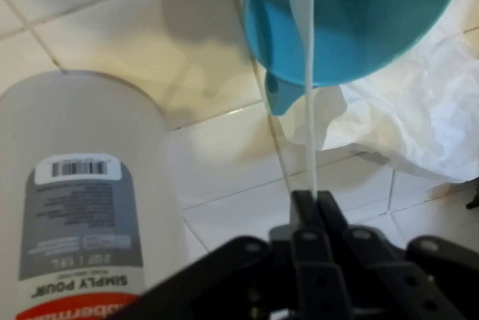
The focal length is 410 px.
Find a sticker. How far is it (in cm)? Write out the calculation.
Location: (81, 276)
Edges: (20, 258), (142, 270)
Size in pixels = √((142 − 20)² + (270 − 258)²) = 123 px
Actual size ≈ 5.1 cm
Distance = focal length × actual size / size in pixels = 410 × 5.1 / 123 = 17.0 cm
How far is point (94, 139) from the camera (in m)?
0.220
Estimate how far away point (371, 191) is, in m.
0.463
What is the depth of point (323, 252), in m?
0.118
